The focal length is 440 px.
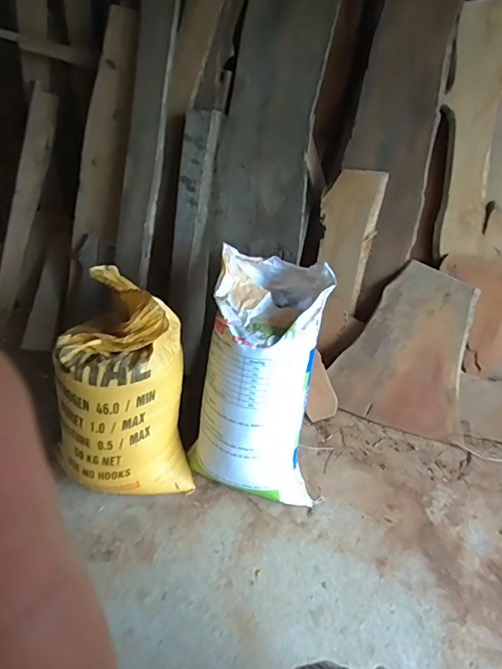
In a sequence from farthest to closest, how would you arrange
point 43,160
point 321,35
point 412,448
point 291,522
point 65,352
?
point 43,160 → point 412,448 → point 291,522 → point 321,35 → point 65,352

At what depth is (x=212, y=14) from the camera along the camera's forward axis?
5.180 ft

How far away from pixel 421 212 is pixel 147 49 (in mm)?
1148

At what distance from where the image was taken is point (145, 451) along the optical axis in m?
1.385

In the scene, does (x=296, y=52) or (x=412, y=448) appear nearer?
(x=296, y=52)

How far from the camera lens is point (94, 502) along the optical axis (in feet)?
4.943

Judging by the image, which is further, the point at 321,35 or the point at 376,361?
the point at 376,361

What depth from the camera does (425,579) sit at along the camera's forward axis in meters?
1.362

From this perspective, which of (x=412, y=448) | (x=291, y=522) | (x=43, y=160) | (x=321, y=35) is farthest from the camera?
(x=43, y=160)

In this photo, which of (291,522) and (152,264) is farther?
(152,264)

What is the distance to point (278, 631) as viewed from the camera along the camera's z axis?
1260mm

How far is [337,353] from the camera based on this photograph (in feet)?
6.023

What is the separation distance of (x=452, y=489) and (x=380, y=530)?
326 mm

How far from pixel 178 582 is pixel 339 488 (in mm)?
612

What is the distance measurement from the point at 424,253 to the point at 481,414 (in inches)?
25.97

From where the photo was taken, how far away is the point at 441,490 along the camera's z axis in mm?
1583

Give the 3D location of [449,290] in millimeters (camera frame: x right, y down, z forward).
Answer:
(721, -158, 1605)

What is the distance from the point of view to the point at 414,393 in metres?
1.738

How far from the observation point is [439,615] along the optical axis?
129.1cm

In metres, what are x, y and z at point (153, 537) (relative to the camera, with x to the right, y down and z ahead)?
(-0.318, 0.662, 1.443)

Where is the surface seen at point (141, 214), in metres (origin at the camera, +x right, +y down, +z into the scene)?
(-0.417, -0.456, 1.674)

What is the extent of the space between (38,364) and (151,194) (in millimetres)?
852

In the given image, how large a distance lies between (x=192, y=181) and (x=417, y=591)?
1562mm
